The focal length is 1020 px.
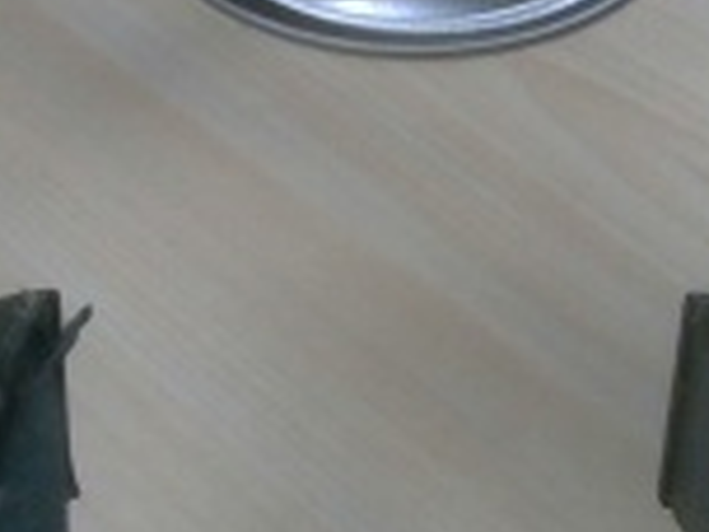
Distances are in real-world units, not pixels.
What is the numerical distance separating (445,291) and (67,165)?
87 mm

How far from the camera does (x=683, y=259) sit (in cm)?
21.1

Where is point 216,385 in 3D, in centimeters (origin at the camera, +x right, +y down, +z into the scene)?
(-2.6, 2.3, 19.1)

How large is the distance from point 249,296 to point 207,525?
48 mm

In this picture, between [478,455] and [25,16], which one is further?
[25,16]

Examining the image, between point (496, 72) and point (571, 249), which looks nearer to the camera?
point (571, 249)

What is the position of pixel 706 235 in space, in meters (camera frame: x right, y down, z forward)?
(0.071, -0.006, 0.214)

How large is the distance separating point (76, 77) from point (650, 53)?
0.135 meters

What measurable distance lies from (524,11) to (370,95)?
4.4 cm

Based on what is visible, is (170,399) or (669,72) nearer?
(170,399)

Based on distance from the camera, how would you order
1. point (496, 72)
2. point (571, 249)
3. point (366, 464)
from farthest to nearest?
point (496, 72) → point (571, 249) → point (366, 464)

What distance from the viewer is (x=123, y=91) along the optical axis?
0.768 feet

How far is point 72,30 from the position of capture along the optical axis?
0.246 m

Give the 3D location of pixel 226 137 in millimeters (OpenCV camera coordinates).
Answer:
(-29, -29, 227)

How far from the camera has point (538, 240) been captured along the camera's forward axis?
21.2 cm

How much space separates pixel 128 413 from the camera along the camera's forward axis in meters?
0.187

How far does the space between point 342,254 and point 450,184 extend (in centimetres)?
3.0

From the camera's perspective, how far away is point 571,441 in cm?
18.6

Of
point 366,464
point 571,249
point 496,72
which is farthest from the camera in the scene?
point 496,72

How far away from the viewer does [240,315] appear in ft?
0.655

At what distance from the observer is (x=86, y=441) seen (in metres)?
0.183

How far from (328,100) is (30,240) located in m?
0.074

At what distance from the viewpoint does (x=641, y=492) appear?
0.594 feet
